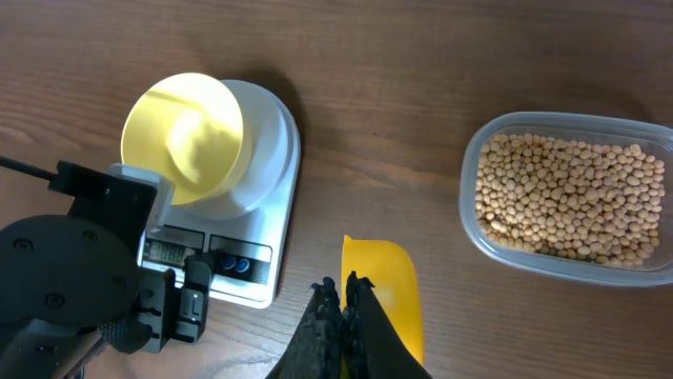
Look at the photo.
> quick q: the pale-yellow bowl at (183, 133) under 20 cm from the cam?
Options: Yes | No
No
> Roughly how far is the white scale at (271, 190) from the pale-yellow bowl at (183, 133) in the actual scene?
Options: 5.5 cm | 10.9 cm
10.9 cm
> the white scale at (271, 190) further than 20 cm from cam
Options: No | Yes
Yes
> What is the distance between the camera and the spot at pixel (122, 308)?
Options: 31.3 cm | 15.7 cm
15.7 cm
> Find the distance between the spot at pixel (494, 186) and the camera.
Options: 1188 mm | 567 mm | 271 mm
271 mm
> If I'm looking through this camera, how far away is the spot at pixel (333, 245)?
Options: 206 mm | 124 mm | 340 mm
340 mm
